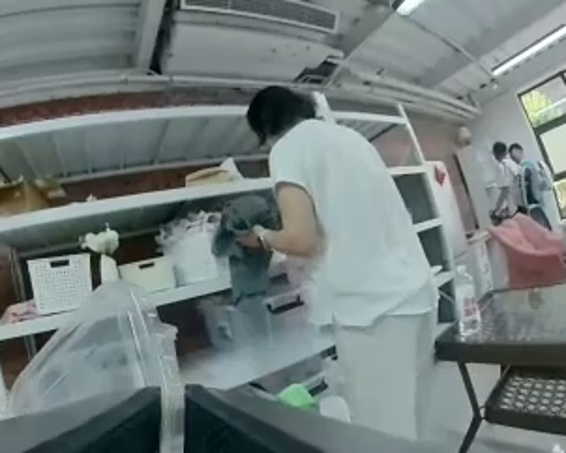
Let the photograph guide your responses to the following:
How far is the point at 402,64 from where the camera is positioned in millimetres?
3474

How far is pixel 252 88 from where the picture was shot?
2402mm

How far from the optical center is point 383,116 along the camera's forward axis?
7.502ft

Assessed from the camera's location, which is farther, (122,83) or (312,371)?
(122,83)

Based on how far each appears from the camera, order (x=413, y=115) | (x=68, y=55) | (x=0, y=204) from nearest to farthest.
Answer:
(x=0, y=204) → (x=68, y=55) → (x=413, y=115)

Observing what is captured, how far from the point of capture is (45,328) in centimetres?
73.9

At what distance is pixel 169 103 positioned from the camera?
1.99 meters

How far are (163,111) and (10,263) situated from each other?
1.25 metres

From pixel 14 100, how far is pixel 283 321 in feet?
7.21

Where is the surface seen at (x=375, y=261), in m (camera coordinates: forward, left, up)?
(0.870, -0.274, -0.097)

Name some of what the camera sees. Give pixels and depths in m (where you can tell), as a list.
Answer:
- grey cloth [248, 272]: 1.143 m
- bag [92, 356]

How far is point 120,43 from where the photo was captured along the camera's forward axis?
1746 mm

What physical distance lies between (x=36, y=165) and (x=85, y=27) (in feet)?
3.72

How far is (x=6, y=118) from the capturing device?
1.26 m

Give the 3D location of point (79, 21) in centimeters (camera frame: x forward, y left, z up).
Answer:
(137.7, 121.9, 146.8)

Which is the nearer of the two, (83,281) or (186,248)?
(83,281)

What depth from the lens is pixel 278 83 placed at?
253.4cm

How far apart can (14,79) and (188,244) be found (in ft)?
6.69
